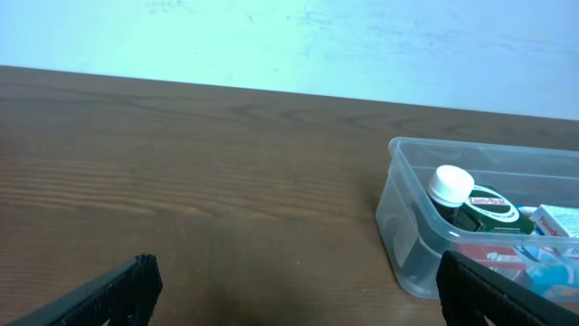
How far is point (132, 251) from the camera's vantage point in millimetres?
271

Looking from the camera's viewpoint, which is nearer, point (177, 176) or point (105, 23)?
point (177, 176)

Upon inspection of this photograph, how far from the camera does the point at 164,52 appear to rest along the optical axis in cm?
54.7

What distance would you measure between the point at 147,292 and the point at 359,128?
0.47 m

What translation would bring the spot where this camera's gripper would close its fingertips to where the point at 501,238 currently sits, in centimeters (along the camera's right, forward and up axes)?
(15.1, 11.3, -2.0)

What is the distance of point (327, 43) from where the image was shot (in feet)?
1.81

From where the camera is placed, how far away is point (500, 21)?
1.774ft

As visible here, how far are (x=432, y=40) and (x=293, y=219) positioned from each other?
0.46 metres

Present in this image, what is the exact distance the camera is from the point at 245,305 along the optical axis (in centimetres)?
24.5

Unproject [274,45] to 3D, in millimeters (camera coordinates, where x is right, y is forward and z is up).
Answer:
(-33, 549, 220)

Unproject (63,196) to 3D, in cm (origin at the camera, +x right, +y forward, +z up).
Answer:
(-24.5, 31.1, -3.6)

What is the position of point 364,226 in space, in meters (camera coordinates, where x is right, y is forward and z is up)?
(0.082, 0.334, -0.072)

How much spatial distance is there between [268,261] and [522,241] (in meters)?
0.21

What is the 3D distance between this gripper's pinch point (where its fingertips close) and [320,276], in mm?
197

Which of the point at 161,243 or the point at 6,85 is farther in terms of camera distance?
the point at 6,85

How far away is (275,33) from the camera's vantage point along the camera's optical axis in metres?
0.54

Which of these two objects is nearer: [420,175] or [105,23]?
[420,175]

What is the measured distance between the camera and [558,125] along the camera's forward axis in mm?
649

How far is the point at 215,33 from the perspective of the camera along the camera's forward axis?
1.742 feet

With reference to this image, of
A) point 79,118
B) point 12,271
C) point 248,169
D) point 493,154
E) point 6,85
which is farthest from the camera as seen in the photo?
point 6,85

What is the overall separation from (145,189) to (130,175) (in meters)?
0.03

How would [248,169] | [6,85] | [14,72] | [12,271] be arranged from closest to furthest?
[12,271], [248,169], [6,85], [14,72]

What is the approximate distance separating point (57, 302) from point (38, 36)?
66.1 cm

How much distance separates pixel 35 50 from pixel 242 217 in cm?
53.7

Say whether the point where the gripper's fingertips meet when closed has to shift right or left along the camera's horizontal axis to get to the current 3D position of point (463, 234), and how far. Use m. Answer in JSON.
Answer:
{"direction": "right", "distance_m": 0.122}

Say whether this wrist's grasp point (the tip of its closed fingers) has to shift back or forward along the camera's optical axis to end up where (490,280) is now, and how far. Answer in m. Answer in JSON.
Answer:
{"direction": "back", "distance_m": 0.023}

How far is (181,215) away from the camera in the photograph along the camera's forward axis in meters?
0.31
